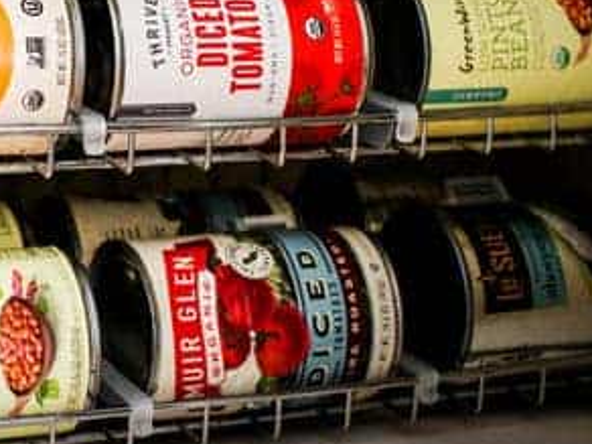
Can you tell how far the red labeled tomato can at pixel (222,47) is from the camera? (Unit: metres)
approx. 0.881 m
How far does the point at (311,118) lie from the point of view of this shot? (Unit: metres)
approx. 0.895 m
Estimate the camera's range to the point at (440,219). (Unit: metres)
approx. 0.971 m
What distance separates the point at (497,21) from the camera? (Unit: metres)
approx. 0.924 m
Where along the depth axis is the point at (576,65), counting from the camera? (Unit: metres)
approx. 0.934 m
